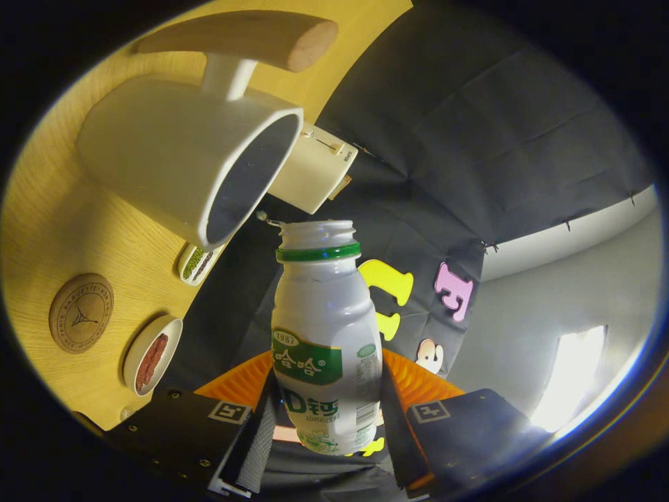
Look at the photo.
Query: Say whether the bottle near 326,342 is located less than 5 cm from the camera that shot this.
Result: No.
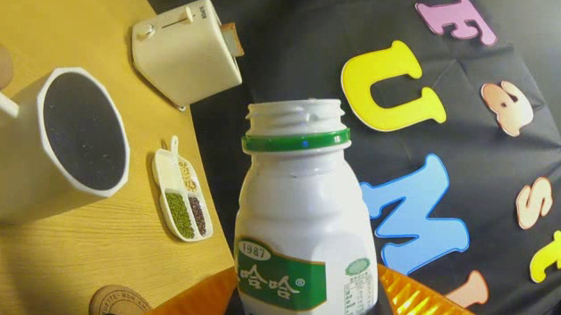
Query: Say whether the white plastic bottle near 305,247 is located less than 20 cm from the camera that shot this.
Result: Yes.
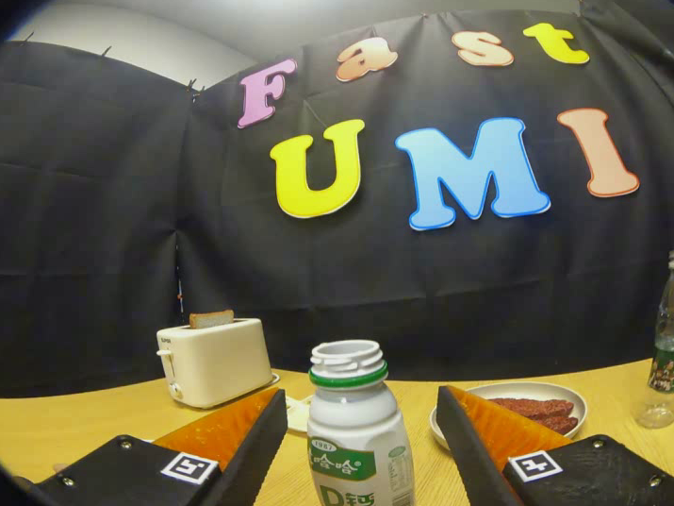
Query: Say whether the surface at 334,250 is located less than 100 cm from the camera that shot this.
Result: Yes.
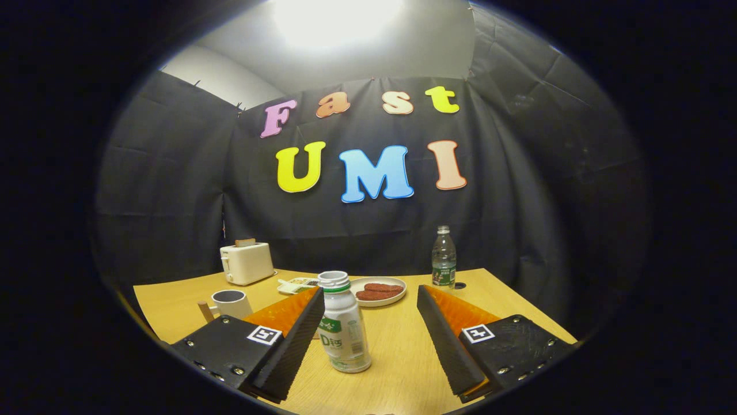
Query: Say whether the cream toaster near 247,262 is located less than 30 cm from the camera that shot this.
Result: No.
